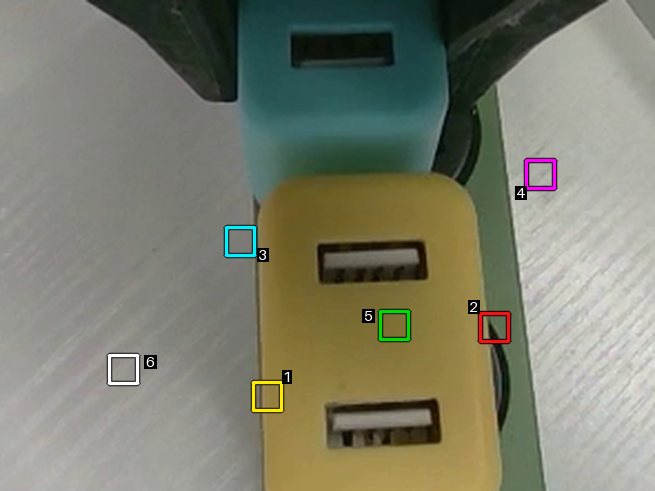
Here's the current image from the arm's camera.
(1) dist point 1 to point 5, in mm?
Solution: 16
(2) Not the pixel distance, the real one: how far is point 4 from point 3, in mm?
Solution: 64
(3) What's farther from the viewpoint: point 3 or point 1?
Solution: point 3
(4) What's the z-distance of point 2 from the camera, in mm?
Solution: 146
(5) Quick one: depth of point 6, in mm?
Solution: 171
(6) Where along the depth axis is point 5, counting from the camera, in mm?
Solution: 96
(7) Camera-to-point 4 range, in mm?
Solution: 184
